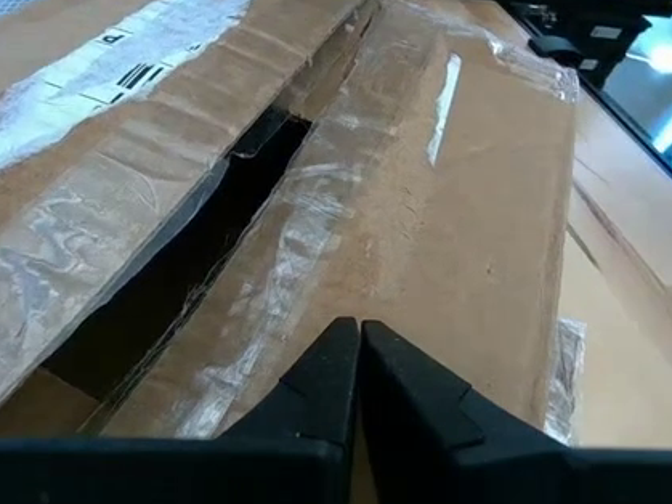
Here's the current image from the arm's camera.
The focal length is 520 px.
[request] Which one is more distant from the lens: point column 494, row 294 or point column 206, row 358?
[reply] Out of point column 494, row 294 and point column 206, row 358, the one further from the camera is point column 494, row 294.
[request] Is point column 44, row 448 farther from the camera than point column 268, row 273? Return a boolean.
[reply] False
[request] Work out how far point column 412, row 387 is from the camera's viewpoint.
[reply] Judging by eye, point column 412, row 387 is 2.9 in from the camera.
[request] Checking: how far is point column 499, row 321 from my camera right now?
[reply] In this image, the depth of point column 499, row 321 is roughly 4.9 in.
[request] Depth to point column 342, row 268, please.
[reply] From where the picture was taken, point column 342, row 268 is about 4.9 in away.
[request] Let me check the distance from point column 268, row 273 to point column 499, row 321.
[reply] Going straight from point column 268, row 273 to point column 499, row 321 covers 2.2 in.
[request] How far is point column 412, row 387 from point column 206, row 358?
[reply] Straight-line distance, point column 412, row 387 to point column 206, row 358: 1.9 in.
